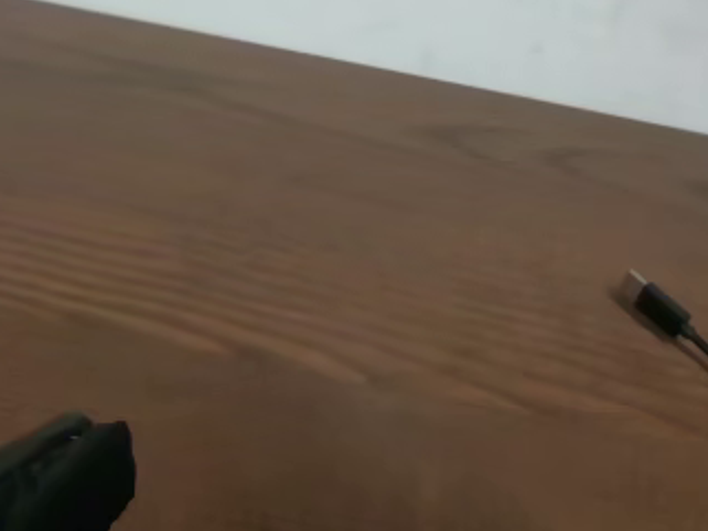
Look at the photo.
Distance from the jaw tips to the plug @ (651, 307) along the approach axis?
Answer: 25.2cm
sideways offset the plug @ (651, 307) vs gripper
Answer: 10.5cm to the right
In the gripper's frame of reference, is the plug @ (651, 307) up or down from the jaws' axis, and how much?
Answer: 14.8cm down
